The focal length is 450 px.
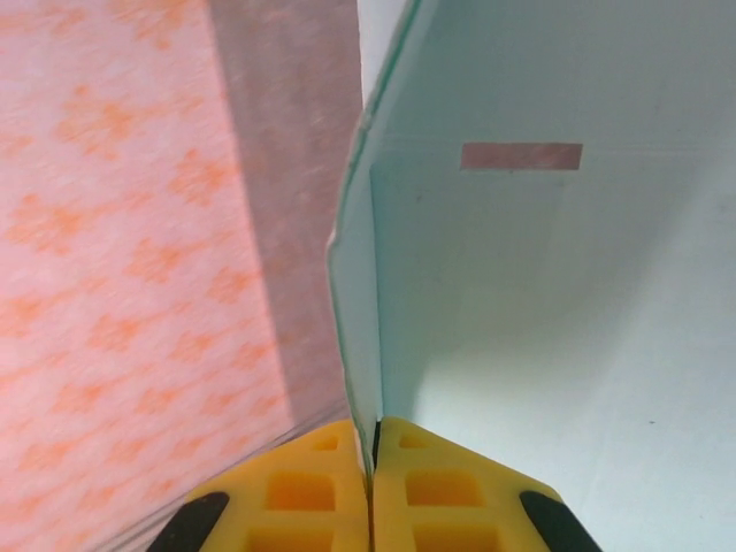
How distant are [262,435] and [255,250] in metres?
0.42

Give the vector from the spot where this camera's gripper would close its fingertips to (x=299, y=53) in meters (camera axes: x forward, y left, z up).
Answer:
(0.143, 0.039, 0.151)

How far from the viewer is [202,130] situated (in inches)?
14.93

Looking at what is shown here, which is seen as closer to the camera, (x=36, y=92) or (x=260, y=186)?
(x=36, y=92)

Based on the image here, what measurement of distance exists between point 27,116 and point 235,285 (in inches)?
10.06

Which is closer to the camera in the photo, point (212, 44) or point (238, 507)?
point (238, 507)

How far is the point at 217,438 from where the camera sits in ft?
2.28

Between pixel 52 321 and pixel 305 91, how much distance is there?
333mm

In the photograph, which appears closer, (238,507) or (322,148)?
(238,507)

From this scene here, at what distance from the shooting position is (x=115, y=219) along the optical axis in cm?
38.4

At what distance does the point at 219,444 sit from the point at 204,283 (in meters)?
0.35

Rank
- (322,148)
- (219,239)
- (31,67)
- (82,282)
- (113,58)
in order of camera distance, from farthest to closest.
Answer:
(219,239) → (82,282) → (113,58) → (31,67) → (322,148)

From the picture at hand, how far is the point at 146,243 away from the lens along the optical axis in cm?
41.5

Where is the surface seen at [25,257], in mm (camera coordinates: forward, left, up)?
(359, 280, 12)

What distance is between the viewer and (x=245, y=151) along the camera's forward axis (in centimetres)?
37.8

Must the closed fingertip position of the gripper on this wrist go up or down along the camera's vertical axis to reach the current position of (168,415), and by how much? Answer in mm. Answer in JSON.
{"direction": "down", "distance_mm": 154}

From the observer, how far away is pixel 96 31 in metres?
0.30

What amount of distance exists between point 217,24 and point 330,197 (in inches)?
6.29

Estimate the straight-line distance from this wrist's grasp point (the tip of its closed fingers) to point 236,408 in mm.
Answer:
638

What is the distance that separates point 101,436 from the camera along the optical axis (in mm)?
539

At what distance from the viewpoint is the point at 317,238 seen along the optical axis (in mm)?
321

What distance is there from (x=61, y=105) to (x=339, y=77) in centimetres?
22.4

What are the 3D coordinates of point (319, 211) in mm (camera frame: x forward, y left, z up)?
(299, 36, 41)

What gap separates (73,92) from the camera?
310 mm

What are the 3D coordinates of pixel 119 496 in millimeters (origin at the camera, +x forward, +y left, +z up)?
(635, 362, -320)

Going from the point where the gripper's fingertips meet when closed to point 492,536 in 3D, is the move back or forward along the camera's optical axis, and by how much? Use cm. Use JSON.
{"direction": "back", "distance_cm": 3.7}

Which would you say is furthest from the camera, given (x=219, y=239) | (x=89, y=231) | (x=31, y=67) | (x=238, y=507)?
(x=219, y=239)
